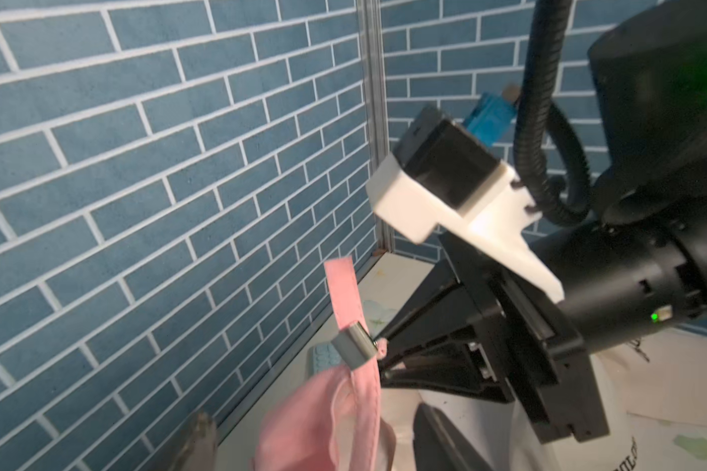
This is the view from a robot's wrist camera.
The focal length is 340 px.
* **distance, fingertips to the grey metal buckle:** 7.8 cm
